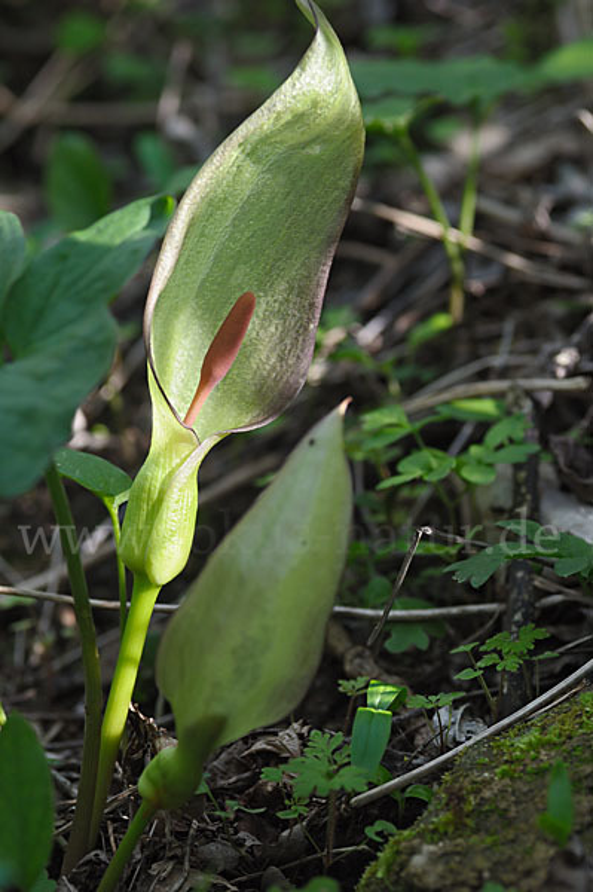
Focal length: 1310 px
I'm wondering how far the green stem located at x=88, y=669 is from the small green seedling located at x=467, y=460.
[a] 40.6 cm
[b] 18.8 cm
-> b
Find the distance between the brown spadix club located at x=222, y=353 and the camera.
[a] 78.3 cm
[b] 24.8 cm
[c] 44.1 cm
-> c
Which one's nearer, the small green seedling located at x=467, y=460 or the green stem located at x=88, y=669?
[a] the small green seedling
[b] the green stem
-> b
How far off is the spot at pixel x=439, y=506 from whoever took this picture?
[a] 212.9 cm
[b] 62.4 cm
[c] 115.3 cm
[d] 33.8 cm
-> b
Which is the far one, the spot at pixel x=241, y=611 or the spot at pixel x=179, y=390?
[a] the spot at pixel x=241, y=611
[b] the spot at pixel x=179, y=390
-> b
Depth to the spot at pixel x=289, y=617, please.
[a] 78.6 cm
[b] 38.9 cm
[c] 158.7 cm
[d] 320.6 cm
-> b
